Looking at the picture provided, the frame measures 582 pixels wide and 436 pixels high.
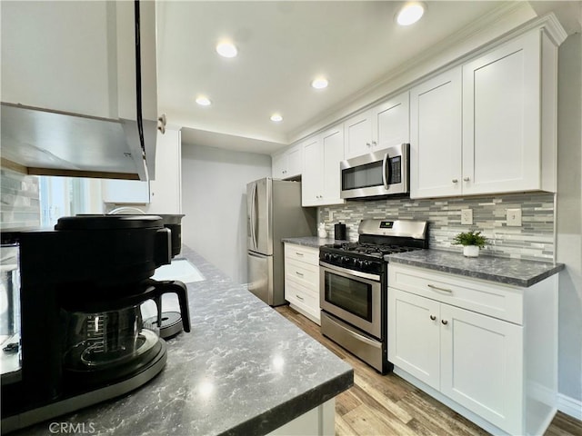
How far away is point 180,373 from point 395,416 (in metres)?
1.60

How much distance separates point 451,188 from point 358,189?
86cm

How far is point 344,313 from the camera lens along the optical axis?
2.21 meters

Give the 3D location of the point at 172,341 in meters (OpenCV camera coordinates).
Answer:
(-0.33, 0.34, 0.68)

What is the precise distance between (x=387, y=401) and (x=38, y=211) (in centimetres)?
218

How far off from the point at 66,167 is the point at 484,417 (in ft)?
7.75

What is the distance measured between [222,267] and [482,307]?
3.28m

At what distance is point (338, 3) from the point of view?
1405 mm

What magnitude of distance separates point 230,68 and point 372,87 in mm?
1287

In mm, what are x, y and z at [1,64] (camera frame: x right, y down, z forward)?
(-364, -193, 308)

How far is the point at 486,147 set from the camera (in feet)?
5.25

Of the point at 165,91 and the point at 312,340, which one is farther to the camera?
the point at 165,91

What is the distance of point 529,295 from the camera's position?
123cm

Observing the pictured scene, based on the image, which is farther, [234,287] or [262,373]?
[234,287]

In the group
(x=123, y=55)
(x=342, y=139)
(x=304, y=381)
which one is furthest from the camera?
(x=342, y=139)

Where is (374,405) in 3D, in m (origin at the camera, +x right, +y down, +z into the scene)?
(0.55, 1.23, 1.61)

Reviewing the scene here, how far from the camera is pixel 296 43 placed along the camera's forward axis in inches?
68.3

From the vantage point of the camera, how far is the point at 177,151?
2.90 meters

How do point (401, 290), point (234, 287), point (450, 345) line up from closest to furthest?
point (234, 287)
point (450, 345)
point (401, 290)

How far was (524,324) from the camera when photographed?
121 cm

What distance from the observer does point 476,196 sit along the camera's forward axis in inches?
72.4

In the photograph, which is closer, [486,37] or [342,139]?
[486,37]

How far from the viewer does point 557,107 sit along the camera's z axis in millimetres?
1537
